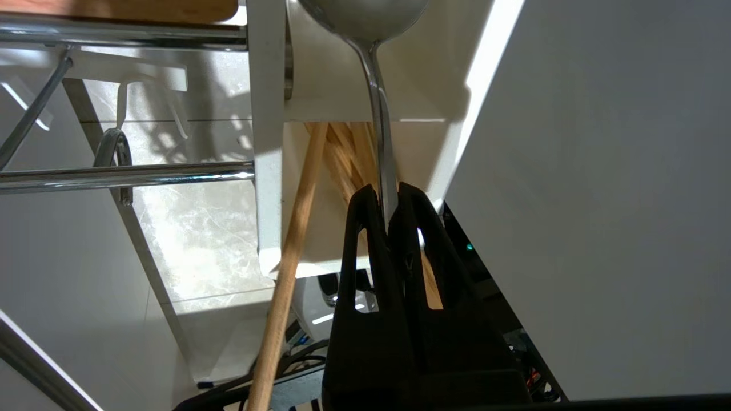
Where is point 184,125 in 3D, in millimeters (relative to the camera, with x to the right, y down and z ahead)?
(-361, -169, 734)

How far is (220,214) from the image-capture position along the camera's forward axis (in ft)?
2.948

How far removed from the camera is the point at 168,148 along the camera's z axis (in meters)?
0.759

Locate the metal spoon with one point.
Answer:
(380, 122)

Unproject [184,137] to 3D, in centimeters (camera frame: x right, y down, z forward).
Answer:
(-36.1, -14.5, 73.3)

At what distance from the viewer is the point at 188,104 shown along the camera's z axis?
0.713 metres

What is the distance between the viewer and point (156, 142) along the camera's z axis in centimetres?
74.5

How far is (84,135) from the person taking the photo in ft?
2.324

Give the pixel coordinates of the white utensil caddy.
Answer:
[268,143]

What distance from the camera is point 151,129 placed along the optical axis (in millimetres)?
724

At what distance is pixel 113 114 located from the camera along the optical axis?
2.308 ft

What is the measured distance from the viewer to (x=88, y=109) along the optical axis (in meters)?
0.680
